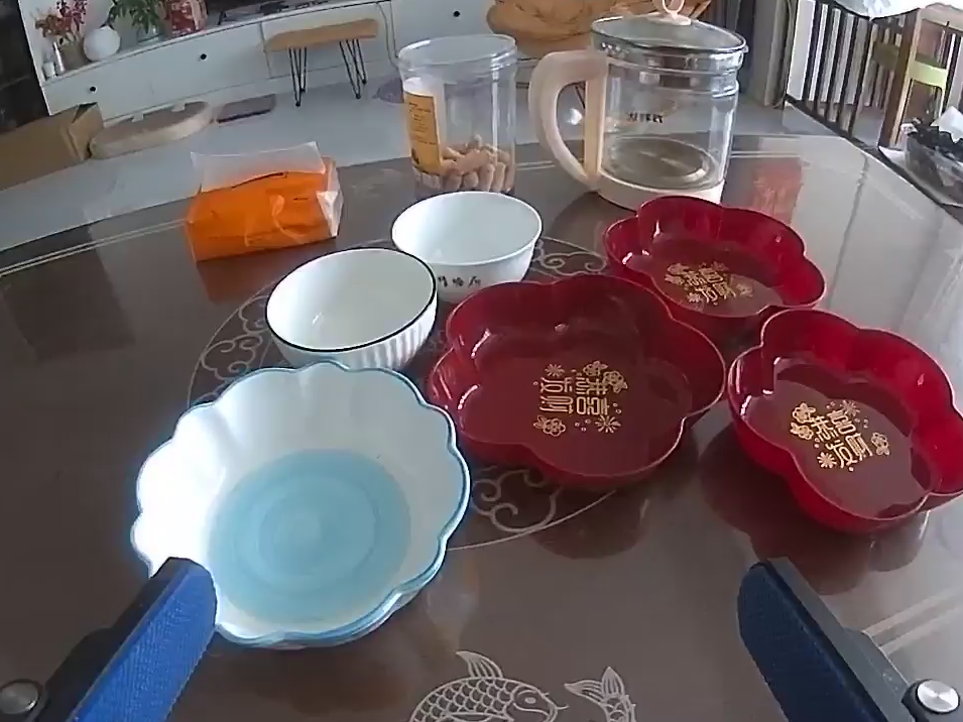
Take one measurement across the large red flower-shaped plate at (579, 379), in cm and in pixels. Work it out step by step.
True size ≈ 17.0 cm
Edges: (445, 337), (700, 414)
Size in pixels = √((700 − 445)² + (414 − 337)²) = 266 px
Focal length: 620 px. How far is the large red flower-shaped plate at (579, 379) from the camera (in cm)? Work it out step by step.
Distance = focal length × true size / size in pixels = 620 × 17.0 / 266 = 39.6 cm
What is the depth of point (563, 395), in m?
0.40
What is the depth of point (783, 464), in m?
0.32
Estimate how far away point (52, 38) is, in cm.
217.9
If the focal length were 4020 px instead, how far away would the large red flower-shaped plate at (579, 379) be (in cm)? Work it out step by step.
Distance = focal length × true size / size in pixels = 4020 × 17.0 / 266 = 256.9 cm
